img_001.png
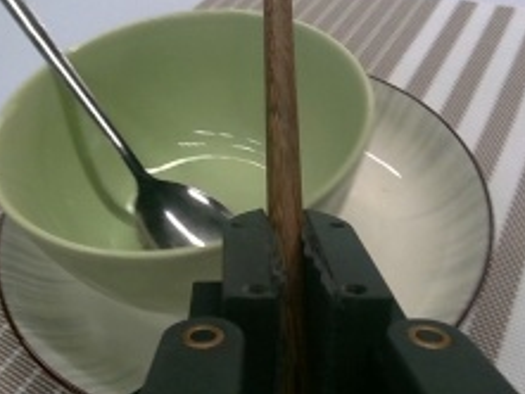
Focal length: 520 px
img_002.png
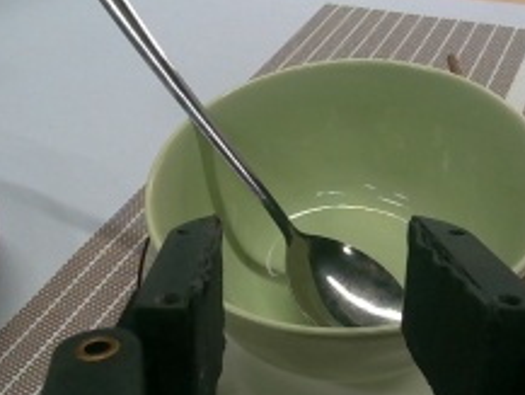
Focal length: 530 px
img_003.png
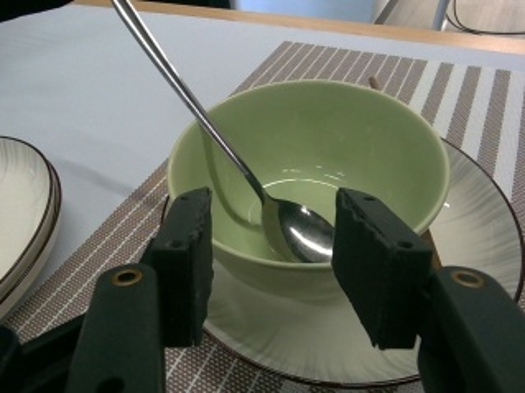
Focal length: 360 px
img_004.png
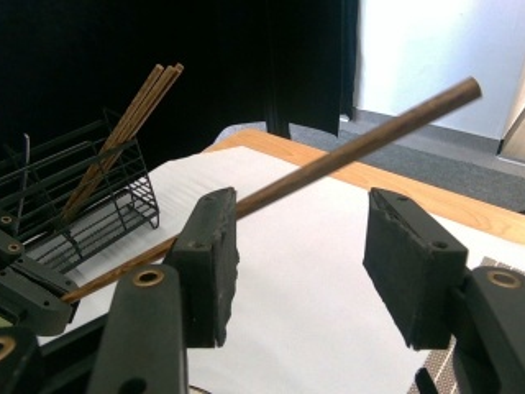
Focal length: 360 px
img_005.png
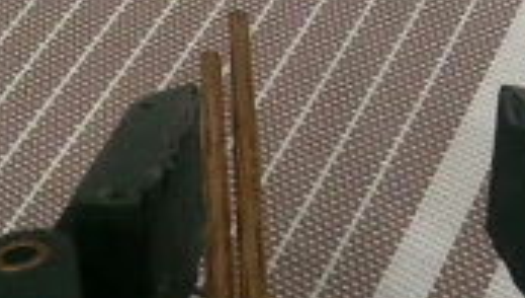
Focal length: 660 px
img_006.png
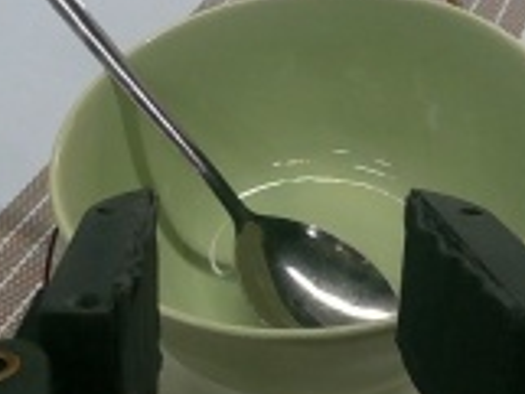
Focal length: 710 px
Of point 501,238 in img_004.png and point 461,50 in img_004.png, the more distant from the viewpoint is point 461,50 in img_004.png.
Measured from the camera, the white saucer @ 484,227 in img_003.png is 0.191 m away.
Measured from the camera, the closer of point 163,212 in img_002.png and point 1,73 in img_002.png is point 163,212 in img_002.png.
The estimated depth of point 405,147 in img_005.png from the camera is 0.171 m.
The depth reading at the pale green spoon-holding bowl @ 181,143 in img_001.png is 0.223 m.
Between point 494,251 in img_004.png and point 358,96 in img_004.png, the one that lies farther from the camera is point 358,96 in img_004.png.
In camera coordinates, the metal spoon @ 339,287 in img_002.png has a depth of 0.168 m.
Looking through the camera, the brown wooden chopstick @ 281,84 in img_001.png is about 0.112 m away.
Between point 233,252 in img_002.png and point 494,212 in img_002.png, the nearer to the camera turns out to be point 494,212 in img_002.png.
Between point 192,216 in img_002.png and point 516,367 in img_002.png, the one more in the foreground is point 516,367 in img_002.png.
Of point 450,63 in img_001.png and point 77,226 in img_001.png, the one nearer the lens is point 77,226 in img_001.png.
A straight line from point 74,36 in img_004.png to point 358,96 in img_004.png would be 1.408 m long.
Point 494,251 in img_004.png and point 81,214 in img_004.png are 0.488 m apart.
